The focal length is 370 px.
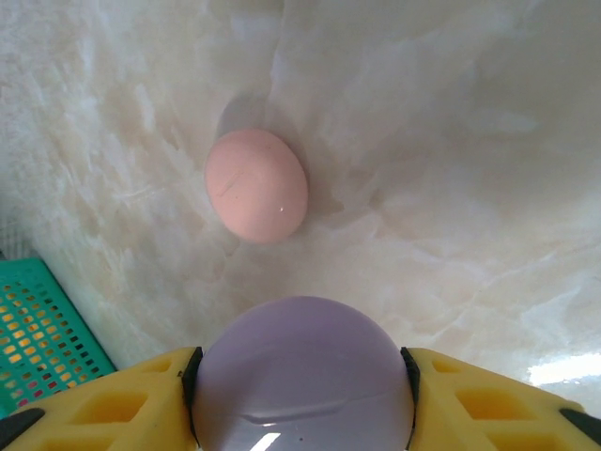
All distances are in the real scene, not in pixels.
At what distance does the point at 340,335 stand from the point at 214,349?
0.090 feet

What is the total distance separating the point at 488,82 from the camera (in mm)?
101

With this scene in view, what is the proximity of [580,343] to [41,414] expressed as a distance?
14.0 centimetres

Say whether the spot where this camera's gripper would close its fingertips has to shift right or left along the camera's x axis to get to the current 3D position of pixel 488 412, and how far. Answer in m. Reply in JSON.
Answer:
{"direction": "right", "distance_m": 0.031}

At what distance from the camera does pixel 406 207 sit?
0.429 feet

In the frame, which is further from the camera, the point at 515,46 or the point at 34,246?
the point at 34,246

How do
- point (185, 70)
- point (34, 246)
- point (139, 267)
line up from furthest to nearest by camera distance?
point (34, 246), point (139, 267), point (185, 70)

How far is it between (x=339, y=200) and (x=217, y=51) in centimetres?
8.2

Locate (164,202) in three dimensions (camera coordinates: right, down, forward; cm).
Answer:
(-8.3, -1.7, 22.6)

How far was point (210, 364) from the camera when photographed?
0.08 metres

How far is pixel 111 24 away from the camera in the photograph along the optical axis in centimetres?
19.1

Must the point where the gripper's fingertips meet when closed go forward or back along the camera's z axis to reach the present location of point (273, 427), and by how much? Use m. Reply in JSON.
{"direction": "back", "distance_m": 0.022}

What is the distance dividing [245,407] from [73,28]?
0.789 feet

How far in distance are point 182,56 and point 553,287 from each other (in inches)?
6.82

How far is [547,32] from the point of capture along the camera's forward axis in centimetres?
9.0

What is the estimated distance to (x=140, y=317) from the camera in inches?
12.70

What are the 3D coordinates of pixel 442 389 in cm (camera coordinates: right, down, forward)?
(2.7, 3.0, 7.0)

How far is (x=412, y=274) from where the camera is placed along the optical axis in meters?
0.14

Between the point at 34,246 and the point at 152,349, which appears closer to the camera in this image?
the point at 152,349

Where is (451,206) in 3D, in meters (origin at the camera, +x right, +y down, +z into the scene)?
(0.049, -0.008, 0.121)

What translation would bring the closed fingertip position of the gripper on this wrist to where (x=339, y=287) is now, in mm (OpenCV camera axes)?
(17, -10, 72)

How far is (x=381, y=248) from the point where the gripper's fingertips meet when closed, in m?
0.07

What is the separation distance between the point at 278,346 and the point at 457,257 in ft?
0.27

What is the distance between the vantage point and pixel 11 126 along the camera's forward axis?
334mm

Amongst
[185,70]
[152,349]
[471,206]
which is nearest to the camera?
[471,206]

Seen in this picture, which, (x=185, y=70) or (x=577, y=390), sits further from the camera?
(x=185, y=70)

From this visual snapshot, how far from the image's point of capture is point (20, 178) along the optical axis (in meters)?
0.38
